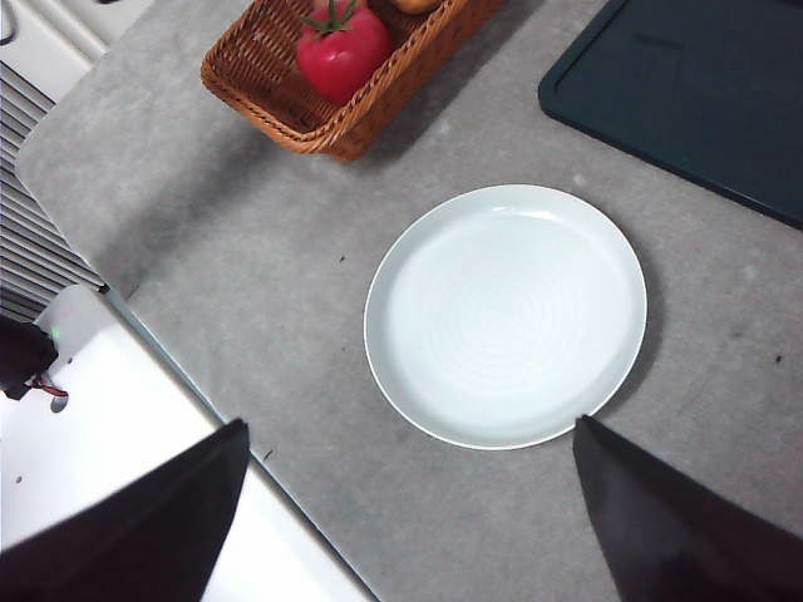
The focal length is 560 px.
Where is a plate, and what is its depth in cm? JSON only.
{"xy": [506, 306], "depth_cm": 38.3}
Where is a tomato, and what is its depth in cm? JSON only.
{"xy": [344, 43], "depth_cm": 44.6}
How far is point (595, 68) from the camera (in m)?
0.432
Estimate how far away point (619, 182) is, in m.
0.393
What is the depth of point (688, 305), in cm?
34.6
